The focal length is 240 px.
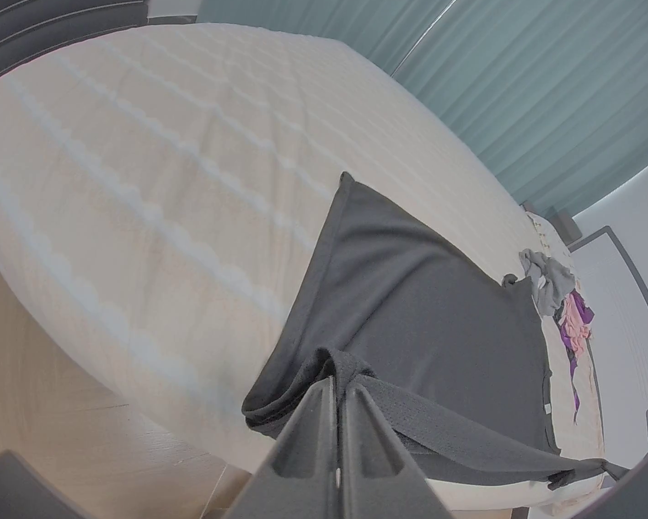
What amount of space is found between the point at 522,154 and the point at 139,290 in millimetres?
2053

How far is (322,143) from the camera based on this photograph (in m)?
0.327

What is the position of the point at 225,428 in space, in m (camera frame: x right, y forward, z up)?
(-0.068, 0.132, -0.112)

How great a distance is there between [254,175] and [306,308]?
0.478ft

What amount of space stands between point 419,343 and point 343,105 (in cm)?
47.5

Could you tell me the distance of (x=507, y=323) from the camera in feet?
1.147

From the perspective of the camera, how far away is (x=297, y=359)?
6.66 inches

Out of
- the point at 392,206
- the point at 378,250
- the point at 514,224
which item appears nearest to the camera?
the point at 378,250

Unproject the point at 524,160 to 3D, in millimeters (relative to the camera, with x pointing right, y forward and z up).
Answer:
(1431, 1297, 727)

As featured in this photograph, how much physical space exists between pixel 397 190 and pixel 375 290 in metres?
0.211

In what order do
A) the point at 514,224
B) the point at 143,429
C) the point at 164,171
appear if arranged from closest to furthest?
the point at 143,429, the point at 164,171, the point at 514,224

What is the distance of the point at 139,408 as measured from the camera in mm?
122

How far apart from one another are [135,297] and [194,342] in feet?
0.166

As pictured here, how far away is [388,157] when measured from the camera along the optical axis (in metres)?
0.419

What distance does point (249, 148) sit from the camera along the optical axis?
249 mm

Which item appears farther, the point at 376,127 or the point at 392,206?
the point at 376,127

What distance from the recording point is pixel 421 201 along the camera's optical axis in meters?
0.397

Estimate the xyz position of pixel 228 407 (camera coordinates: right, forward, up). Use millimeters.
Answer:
(-64, 136, -97)

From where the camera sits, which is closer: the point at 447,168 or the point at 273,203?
the point at 273,203

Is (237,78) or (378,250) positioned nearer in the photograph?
(378,250)

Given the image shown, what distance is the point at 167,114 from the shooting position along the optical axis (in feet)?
0.702

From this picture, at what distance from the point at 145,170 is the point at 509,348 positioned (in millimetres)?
546

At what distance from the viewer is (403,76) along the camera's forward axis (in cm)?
126.9
